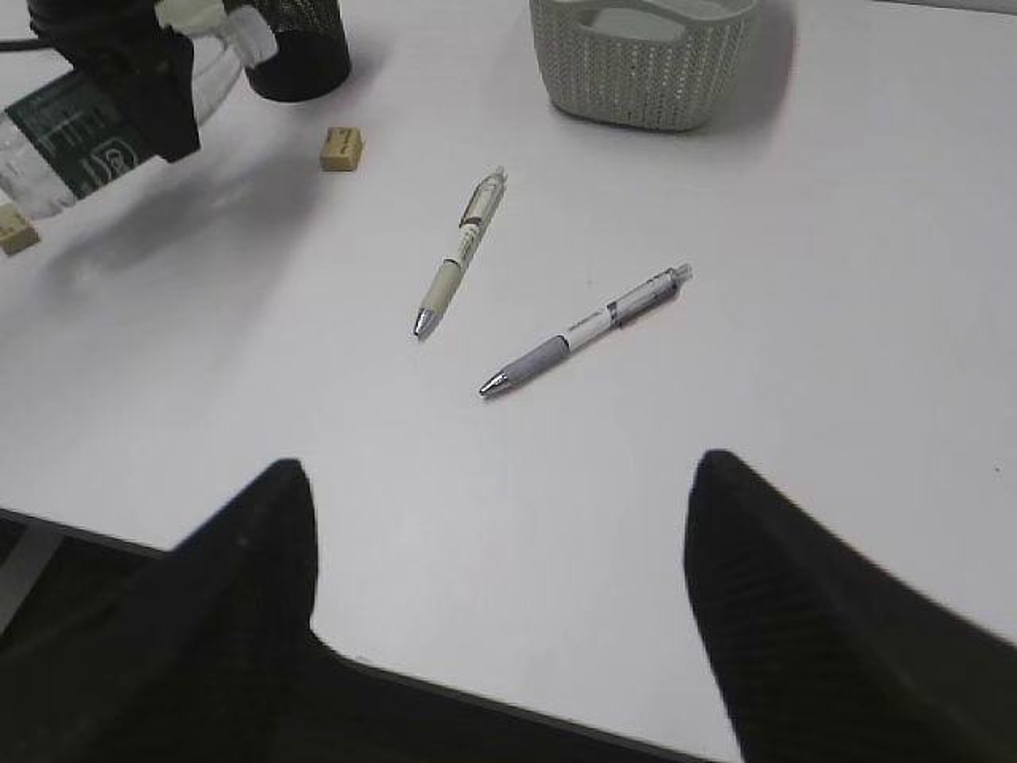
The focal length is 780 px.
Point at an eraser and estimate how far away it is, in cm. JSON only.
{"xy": [344, 143], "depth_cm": 51.4}
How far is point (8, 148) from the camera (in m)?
0.396
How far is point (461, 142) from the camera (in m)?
0.528
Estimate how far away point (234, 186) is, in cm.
50.8
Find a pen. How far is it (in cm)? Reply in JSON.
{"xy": [661, 286], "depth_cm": 43.0}
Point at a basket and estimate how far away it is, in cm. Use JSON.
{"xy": [652, 64], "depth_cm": 47.7}
